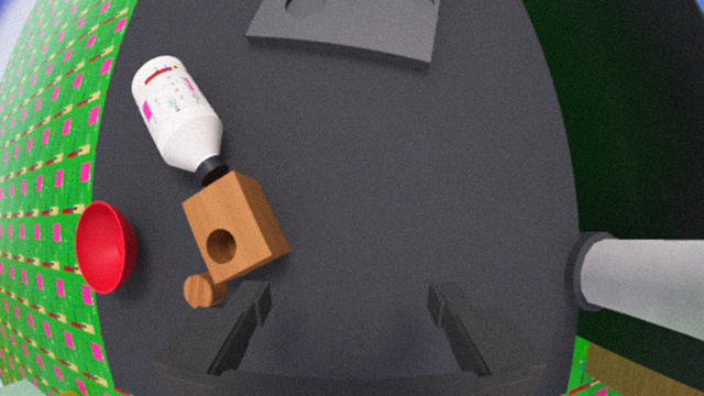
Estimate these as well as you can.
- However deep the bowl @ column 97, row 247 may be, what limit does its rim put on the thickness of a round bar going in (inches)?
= 3.9
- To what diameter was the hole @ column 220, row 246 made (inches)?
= 1.1
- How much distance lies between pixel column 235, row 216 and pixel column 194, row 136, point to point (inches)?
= 3.3
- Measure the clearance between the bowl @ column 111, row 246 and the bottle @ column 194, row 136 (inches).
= 3.2
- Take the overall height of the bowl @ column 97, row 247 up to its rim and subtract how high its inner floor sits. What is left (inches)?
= 2.0
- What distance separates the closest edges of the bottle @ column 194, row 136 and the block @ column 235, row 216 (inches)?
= 0.4
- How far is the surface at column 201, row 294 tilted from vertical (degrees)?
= 90
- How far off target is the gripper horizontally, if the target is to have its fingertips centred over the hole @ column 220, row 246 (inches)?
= 4.3
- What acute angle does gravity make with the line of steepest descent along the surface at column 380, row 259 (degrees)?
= 90
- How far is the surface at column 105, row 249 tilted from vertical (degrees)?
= 41
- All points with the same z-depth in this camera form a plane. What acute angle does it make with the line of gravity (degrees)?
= 83
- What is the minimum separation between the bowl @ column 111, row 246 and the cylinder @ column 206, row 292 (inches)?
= 2.8
